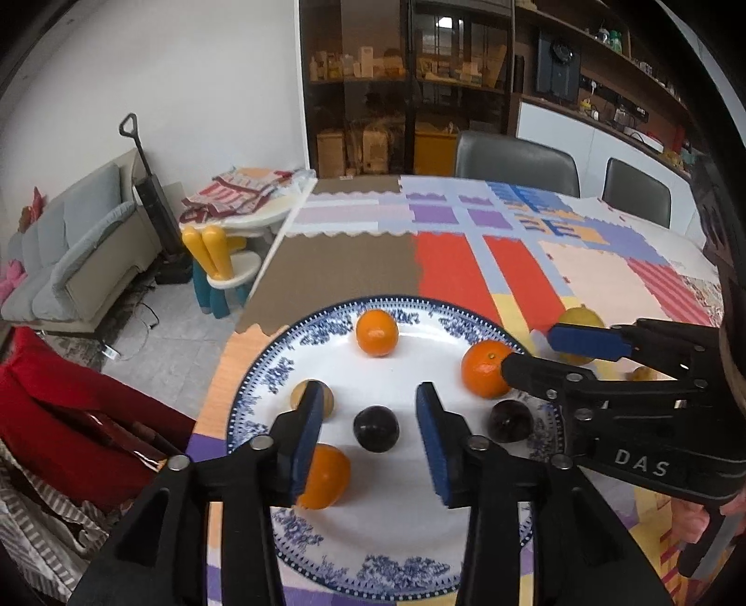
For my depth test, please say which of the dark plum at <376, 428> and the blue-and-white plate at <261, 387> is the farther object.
the blue-and-white plate
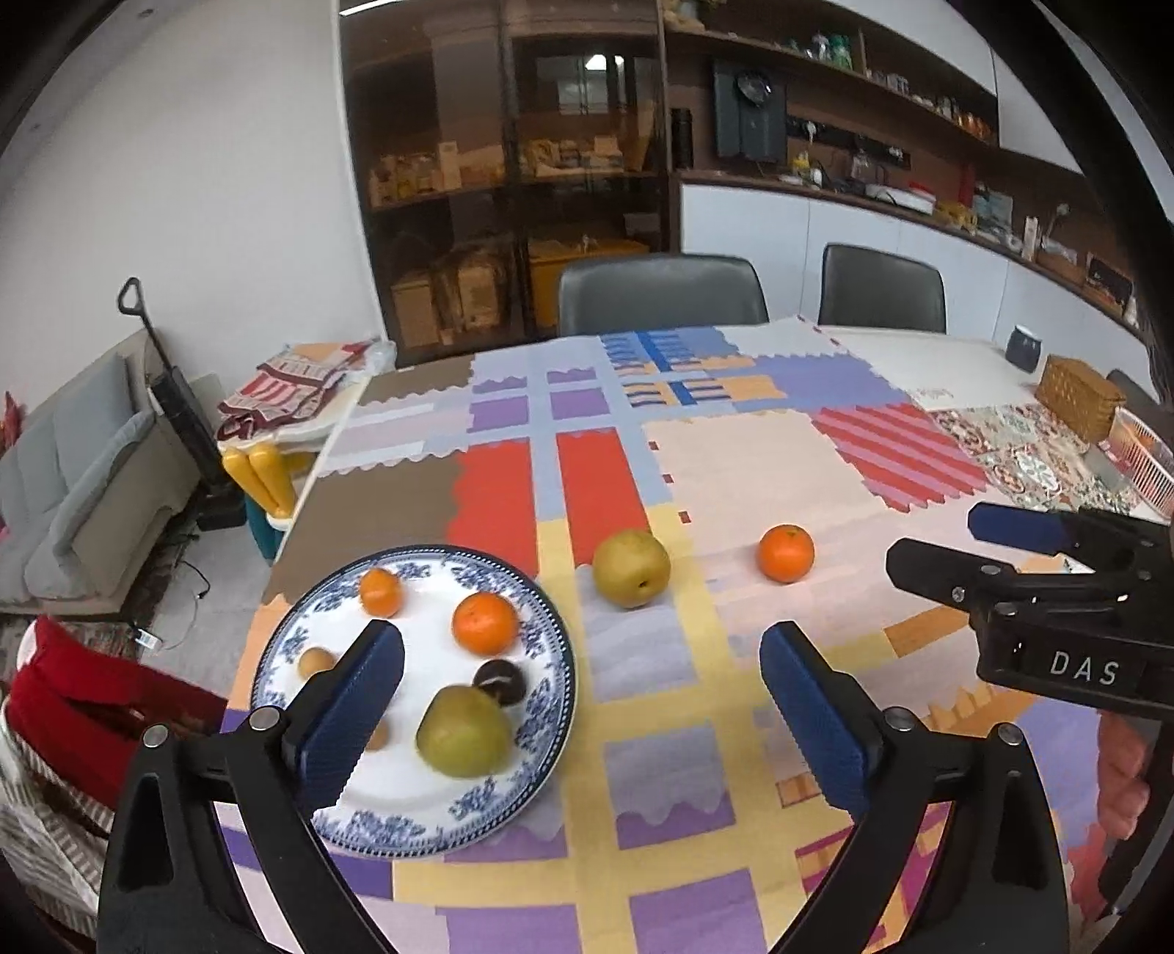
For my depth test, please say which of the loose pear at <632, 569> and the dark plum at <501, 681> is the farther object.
the loose pear
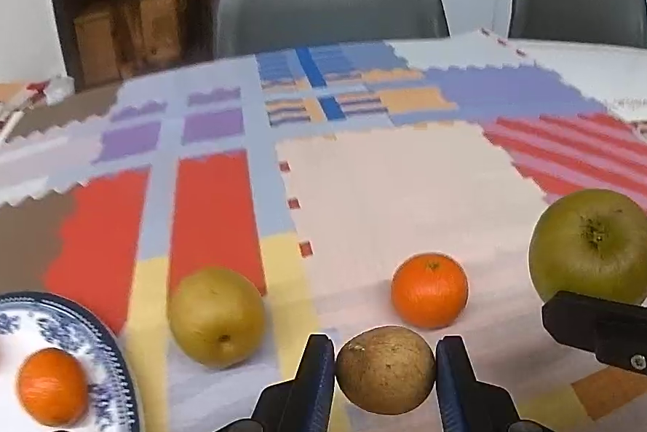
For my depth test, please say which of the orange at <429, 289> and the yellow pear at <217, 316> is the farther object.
the orange
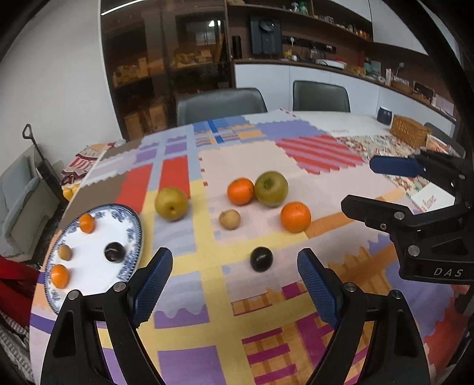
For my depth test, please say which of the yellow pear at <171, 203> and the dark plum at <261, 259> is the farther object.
the yellow pear
